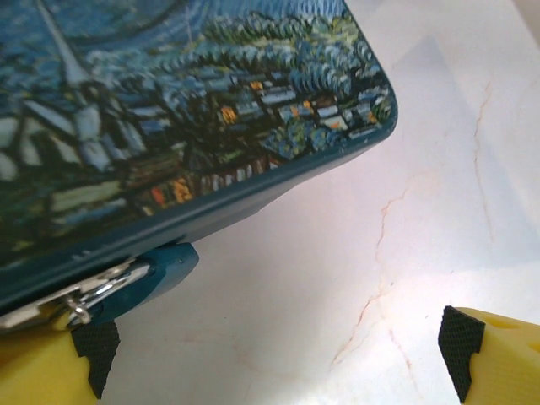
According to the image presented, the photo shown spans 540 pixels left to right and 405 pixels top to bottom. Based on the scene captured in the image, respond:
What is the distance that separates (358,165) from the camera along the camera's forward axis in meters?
0.185

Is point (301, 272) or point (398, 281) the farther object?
point (398, 281)

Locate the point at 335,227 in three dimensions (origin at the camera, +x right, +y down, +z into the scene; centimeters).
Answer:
(3.2, 1.2, 16.3)

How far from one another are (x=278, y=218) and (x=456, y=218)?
0.135 m

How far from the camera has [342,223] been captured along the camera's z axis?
166mm

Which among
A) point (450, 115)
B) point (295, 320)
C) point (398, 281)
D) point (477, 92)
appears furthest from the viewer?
point (477, 92)

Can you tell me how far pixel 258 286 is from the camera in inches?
5.25

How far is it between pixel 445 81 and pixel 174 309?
270 mm

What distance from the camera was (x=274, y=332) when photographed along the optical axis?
5.13 inches

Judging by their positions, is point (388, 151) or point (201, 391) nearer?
point (201, 391)

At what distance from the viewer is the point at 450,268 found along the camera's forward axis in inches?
7.68

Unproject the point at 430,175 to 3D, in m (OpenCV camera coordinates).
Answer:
(0.105, -0.018, 0.216)

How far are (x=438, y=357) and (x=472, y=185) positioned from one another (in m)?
0.129

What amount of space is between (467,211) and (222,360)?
0.624 ft

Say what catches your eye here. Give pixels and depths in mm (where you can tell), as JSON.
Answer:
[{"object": "painted tin", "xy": [177, 110]}, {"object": "silver shackle", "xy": [99, 288], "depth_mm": 64}, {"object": "padlock", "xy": [162, 269]}]

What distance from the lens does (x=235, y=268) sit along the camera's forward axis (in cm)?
13.1

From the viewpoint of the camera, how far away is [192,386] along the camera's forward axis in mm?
110

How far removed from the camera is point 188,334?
115 mm
